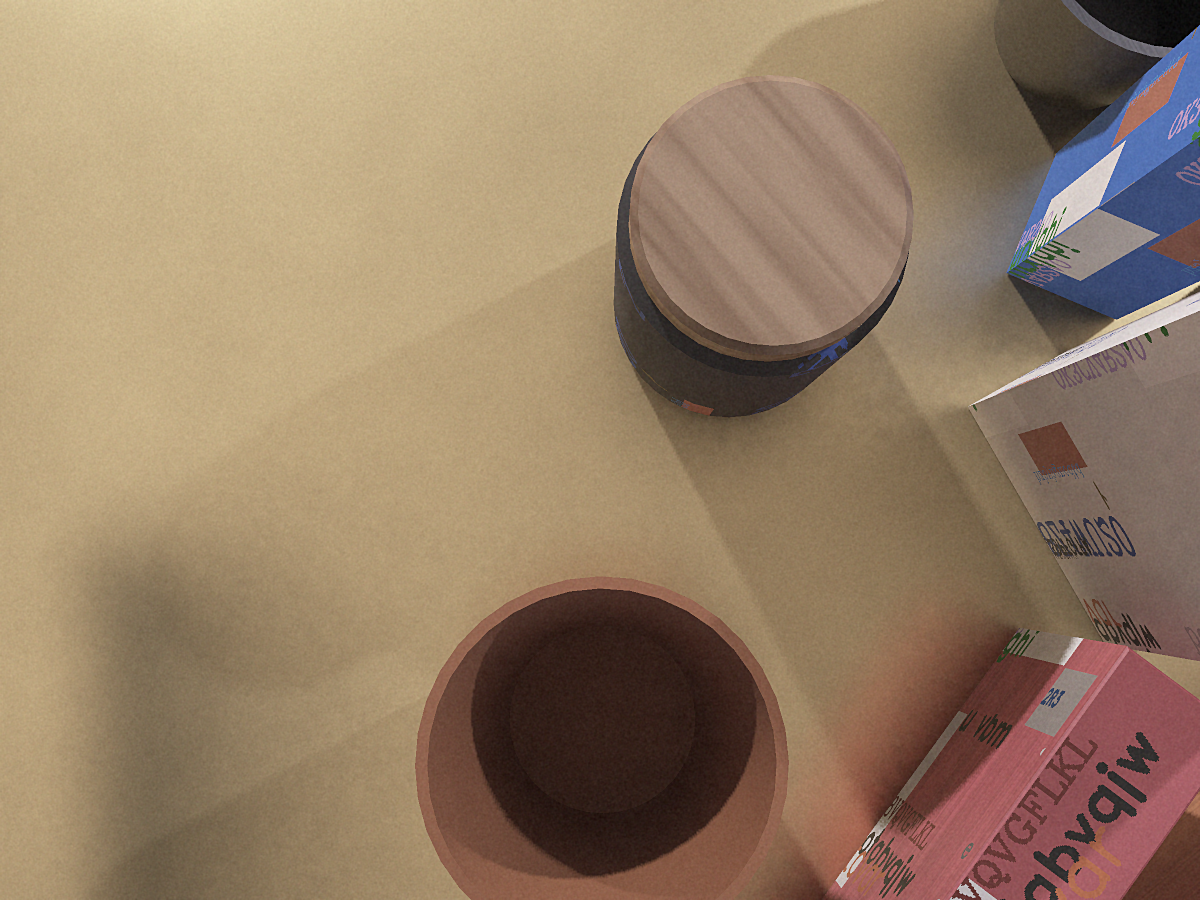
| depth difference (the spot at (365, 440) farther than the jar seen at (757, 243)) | 5.1 inches. |
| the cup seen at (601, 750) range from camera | 18.3 inches. |
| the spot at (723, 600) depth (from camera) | 18.6 inches. |
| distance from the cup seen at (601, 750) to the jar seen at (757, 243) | 7.4 inches. |
